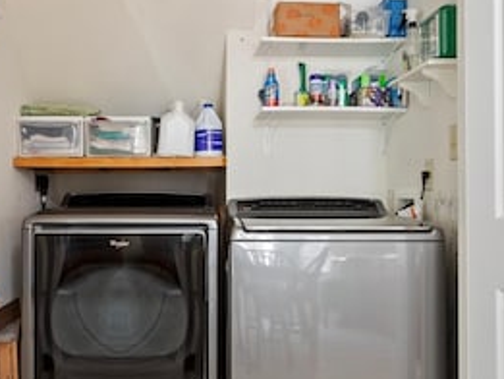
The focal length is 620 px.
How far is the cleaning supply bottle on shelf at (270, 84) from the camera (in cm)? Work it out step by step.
Edge pixels: (271, 66), (270, 107)
Physical size ≈ 16.5 cm
Size in the image = √((271 − 270)² + (107 − 66)²) = 41 px
Distance = focal length × physical size / size in the image = 620 × 16.5 / 41 = 249.5 cm
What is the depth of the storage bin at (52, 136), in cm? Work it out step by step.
Edge pixels: (17, 136), (85, 136)
Physical size ≈ 28.5 cm
Size in the image = 85 − 17 = 68 px
Distance = focal length × physical size / size in the image = 620 × 28.5 / 68 = 259.9 cm
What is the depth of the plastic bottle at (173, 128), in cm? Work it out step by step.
Edge pixels: (176, 100), (175, 156)
Physical size ≈ 24.2 cm
Size in the image = √((176 − 175)² + (156 − 100)²) = 56 px
Distance = focal length × physical size / size in the image = 620 × 24.2 / 56 = 267.9 cm
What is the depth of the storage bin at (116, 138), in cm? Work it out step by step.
Edge pixels: (86, 135), (154, 135)
Physical size ≈ 29.1 cm
Size in the image = 154 − 86 = 68 px
Distance = focal length × physical size / size in the image = 620 × 29.1 / 68 = 265.3 cm
